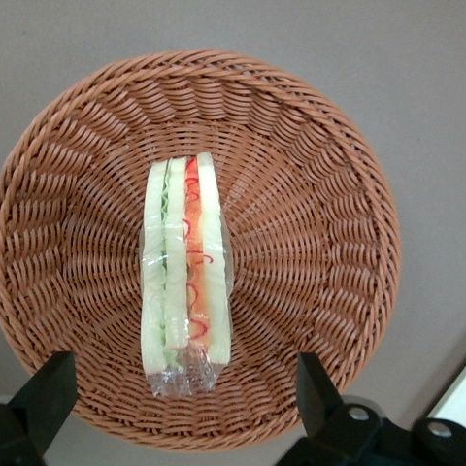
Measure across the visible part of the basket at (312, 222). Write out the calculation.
Actual span ≈ 28.8 cm
Edges: (43, 111), (345, 388)
Span in pixels = √((345 - 43)² + (388 - 111)²) = 410 px
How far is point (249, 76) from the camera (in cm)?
23.8
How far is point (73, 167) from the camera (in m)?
0.28
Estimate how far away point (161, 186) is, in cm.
25.2
